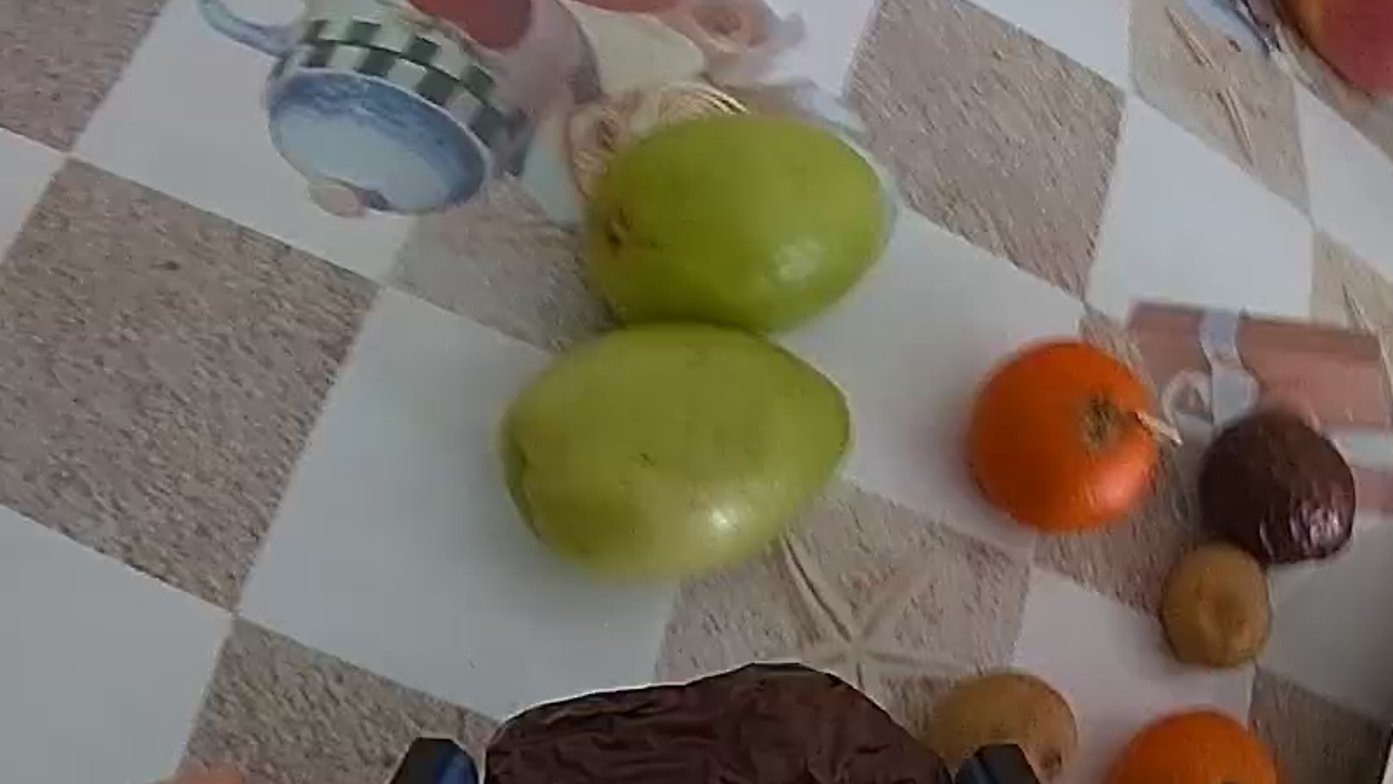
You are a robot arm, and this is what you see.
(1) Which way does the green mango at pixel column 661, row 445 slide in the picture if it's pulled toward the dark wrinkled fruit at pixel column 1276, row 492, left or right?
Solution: Right
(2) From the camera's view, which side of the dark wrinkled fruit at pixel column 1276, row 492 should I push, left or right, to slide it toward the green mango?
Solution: Right
